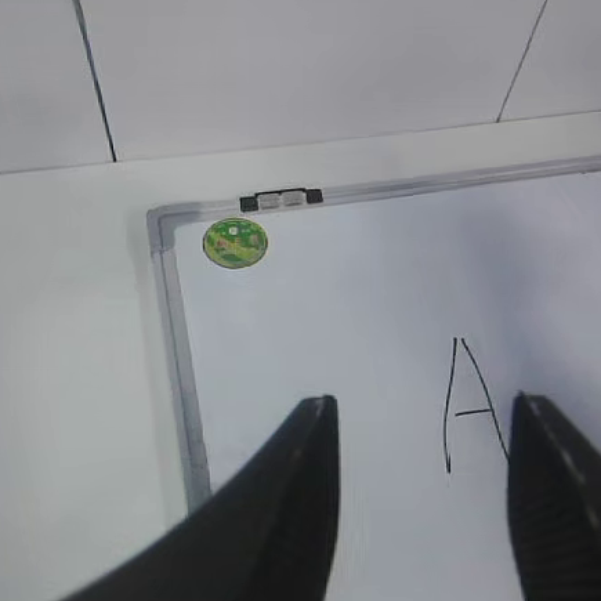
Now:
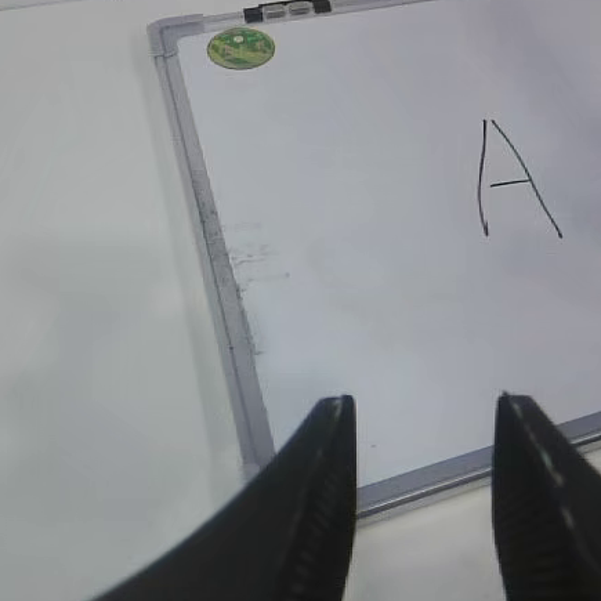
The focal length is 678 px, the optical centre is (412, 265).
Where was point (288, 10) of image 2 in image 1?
[282, 200]
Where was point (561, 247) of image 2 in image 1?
hidden
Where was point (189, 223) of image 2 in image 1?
[177, 449]
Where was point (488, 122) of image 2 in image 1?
[458, 340]
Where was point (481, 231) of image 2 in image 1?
[444, 467]
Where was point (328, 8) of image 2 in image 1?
[319, 199]
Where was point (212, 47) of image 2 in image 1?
[207, 240]
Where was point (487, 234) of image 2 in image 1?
[449, 470]
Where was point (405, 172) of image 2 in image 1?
[380, 396]
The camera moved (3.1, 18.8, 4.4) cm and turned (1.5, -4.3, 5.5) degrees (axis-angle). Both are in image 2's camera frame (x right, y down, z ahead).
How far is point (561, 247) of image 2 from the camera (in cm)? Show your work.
In image 1: hidden, so can't triangulate
Estimated depth ~ 46.7 cm
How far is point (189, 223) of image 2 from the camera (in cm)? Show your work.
In image 1: (177, 449)
Lens distortion: small
Corrected for the turn = (177, 449) rotated by (-1.5, 4.3, -5.5) degrees = (250, 483)
Disparity in y = 483 - 223 = 260 px
Pixels from centre = 483 - 265 = 218 px
Depth = (focal length * move down - pixels from centre * move ahead) / disparity = (678 * 18.8 - 218 * 4.4) / 260 = (12746.4 - 959.2) / 260 = 11787.2 / 260 = 45.3 cm
